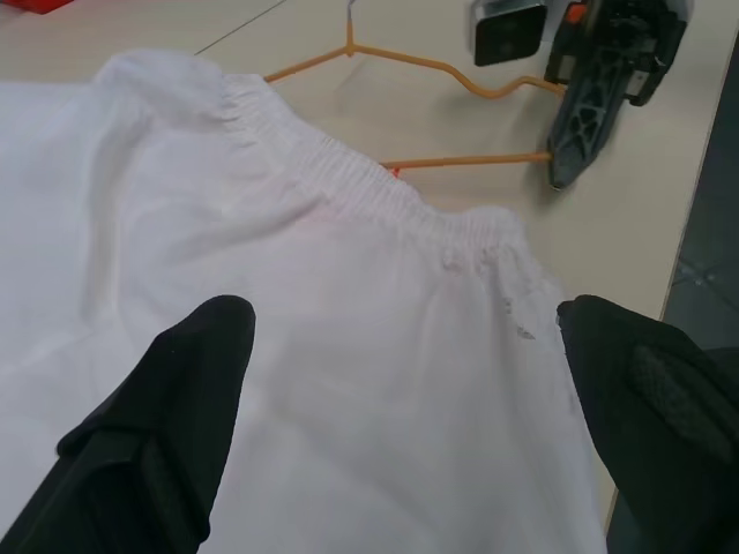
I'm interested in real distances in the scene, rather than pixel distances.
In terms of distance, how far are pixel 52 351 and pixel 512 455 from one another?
206 millimetres

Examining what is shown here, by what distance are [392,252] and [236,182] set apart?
0.11 m

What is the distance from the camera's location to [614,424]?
0.08 m

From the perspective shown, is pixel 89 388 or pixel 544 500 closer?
pixel 544 500

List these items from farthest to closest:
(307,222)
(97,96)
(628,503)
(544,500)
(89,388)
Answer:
(97,96)
(307,222)
(89,388)
(544,500)
(628,503)

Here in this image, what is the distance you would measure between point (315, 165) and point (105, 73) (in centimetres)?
21.0

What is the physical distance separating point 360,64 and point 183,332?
1.080ft

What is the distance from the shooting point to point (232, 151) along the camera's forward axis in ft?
0.95

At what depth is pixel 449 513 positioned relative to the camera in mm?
161

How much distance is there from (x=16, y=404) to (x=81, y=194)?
13.1cm

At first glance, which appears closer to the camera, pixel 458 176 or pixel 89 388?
pixel 89 388

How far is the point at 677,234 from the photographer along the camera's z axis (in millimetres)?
238

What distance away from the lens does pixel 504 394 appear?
18.4 centimetres

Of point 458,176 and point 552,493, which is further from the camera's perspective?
point 458,176

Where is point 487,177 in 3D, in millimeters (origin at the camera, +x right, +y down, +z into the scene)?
(70, -60, 268)

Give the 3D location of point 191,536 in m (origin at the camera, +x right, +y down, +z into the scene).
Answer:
(-0.027, 0.038, 0.067)

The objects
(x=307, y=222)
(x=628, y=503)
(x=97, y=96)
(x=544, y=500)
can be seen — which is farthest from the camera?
(x=97, y=96)

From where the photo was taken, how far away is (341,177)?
0.870 ft

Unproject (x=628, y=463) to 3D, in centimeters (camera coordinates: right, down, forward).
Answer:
(4.3, 3.0, 7.4)

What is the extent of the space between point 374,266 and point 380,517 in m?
0.11

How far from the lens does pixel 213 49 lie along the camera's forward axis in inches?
14.87

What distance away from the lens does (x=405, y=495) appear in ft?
0.54

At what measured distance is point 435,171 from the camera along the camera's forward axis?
273 millimetres
